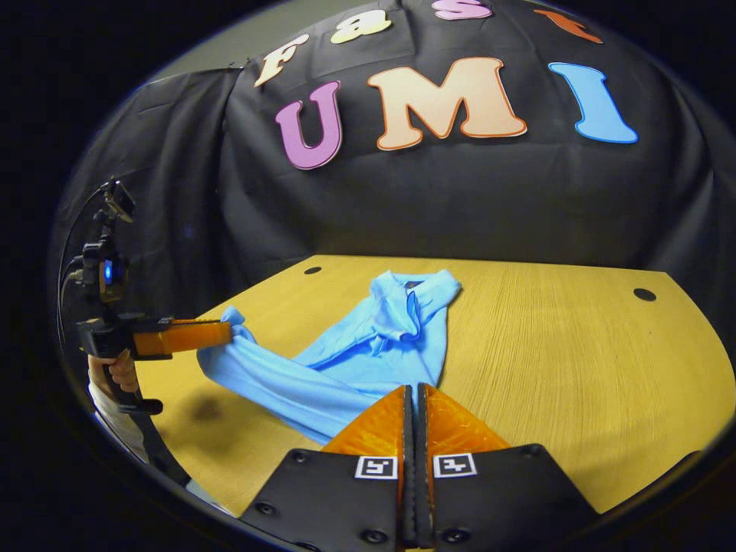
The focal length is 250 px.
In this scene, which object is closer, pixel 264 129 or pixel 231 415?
pixel 231 415

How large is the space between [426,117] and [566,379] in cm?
63.1

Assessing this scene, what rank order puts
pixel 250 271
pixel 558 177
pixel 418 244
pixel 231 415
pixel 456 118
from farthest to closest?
pixel 250 271
pixel 418 244
pixel 456 118
pixel 558 177
pixel 231 415

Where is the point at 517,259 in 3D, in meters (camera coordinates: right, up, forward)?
(0.358, 0.049, 0.511)

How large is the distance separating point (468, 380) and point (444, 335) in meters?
0.091

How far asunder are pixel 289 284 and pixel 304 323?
8.61 inches

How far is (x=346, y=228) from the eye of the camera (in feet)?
2.330

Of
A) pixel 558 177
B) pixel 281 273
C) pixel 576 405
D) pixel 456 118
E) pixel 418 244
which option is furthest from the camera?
pixel 281 273

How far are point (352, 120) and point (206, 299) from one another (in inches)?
34.30

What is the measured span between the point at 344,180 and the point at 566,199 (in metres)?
0.566

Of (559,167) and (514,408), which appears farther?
(559,167)

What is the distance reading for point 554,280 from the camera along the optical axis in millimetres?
384

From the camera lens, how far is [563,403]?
153 mm

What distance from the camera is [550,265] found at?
45.2 centimetres

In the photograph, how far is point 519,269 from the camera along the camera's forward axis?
0.466 metres

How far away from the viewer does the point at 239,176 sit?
31.87 inches

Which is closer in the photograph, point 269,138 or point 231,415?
point 231,415

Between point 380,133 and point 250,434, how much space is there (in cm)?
70.8

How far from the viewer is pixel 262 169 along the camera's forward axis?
74.6 cm

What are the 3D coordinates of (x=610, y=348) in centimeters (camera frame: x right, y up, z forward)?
(30.8, -10.8, 18.4)

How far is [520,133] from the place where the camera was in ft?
1.212

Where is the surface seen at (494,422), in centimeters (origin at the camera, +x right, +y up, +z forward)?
(11.2, -15.9, 17.0)

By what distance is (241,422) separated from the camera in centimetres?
22.1
